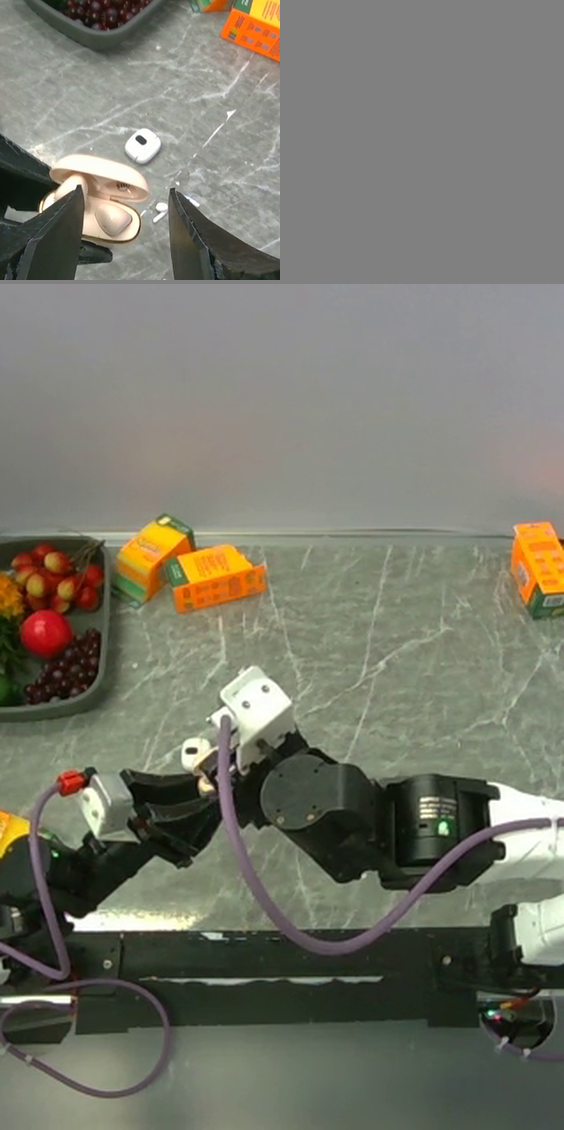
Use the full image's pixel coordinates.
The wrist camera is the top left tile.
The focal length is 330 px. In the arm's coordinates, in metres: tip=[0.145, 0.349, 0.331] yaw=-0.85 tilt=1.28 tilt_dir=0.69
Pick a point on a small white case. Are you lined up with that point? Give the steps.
Small white case: at (142, 146)
Where the gripper would land if lowered straight down: (122, 209)
Offset right in the picture: about 0.039 m
Offset up in the picture: about 0.165 m
Picture right, in the arm's axes = (cos(yaw), sin(yaw)) = (cos(-0.85), sin(-0.85)) = (0.660, -0.751)
Picture up, in the arm's axes = (-sin(yaw), cos(yaw)) = (0.751, 0.660)
Move = offset right * picture right + offset up * picture up = 0.039 * (0.660, -0.751) + 0.165 * (0.751, 0.660) = (0.150, 0.080) m
New position = tip + move = (0.145, 0.349) + (0.150, 0.080) = (0.295, 0.429) m
Length of the move = sqrt(0.150^2 + 0.080^2) = 0.170 m
Lined up (within 0.02 m)? 0.170 >= 0.02, so no
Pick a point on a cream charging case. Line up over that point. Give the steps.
Cream charging case: at (123, 183)
Where the gripper would land if lowered straight down: (122, 209)
Offset right in the picture: about 0.001 m
Offset up in the picture: about 0.013 m
Picture right, in the arm's axes = (cos(yaw), sin(yaw)) = (cos(-0.85), sin(-0.85)) = (0.660, -0.751)
Picture up, in the arm's axes = (-sin(yaw), cos(yaw)) = (0.751, 0.660)
Move = offset right * picture right + offset up * picture up = 0.001 * (0.660, -0.751) + 0.013 * (0.751, 0.660) = (0.010, 0.008) m
New position = tip + move = (0.145, 0.349) + (0.010, 0.008) = (0.155, 0.357) m
Length of the move = sqrt(0.010^2 + 0.008^2) = 0.013 m
Already lined up (within 0.02 m)? 0.013 < 0.02, so yes
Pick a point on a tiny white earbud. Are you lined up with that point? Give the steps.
Tiny white earbud: at (160, 208)
Where the gripper would land if lowered straight down: (122, 209)
Offset right in the picture: about 0.067 m
Offset up in the picture: about 0.077 m
Picture right, in the arm's axes = (cos(yaw), sin(yaw)) = (cos(-0.85), sin(-0.85)) = (0.660, -0.751)
Picture up, in the arm's axes = (-sin(yaw), cos(yaw)) = (0.751, 0.660)
Move = offset right * picture right + offset up * picture up = 0.067 * (0.660, -0.751) + 0.077 * (0.751, 0.660) = (0.102, 0.001) m
New position = tip + move = (0.145, 0.349) + (0.102, 0.001) = (0.247, 0.350) m
Length of the move = sqrt(0.102^2 + 0.001^2) = 0.102 m
Lined up (within 0.02 m)? 0.102 >= 0.02, so no
